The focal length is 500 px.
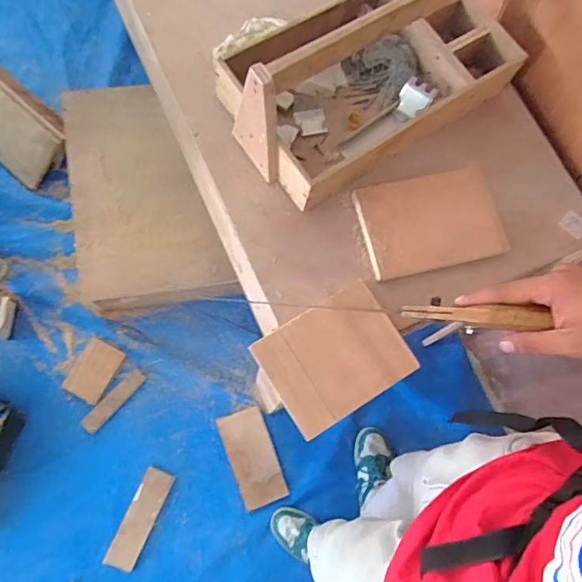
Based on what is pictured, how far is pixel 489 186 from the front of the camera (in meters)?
0.909

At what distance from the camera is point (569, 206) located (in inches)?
36.25

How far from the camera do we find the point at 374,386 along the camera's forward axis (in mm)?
764

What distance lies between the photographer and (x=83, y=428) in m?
1.388

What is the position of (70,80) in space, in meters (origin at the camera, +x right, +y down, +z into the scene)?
(-0.774, -0.735, 1.764)

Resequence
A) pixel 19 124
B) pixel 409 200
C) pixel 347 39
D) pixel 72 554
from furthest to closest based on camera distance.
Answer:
pixel 19 124, pixel 72 554, pixel 409 200, pixel 347 39

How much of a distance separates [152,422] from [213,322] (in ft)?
1.118

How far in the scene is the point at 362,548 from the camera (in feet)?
2.149

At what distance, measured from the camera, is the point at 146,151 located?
1421 millimetres

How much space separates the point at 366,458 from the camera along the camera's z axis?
1372 millimetres

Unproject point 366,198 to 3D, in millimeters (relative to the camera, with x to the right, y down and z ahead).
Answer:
(127, -154, 848)

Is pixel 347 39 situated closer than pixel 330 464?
Yes

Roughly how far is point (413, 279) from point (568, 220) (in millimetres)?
325

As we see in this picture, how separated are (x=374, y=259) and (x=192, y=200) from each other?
29.11 inches

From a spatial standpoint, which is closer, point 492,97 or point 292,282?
point 292,282

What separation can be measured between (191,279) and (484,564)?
1055 millimetres

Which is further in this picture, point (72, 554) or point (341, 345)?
point (72, 554)

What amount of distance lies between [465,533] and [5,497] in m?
1.290

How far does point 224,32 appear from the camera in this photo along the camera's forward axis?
0.969 meters

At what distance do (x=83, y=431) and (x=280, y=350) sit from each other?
90.1cm

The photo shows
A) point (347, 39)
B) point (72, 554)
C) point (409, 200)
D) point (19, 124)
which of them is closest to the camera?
point (347, 39)

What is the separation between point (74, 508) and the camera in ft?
4.308

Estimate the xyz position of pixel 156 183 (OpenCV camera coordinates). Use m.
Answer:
(-0.378, -0.299, 1.403)
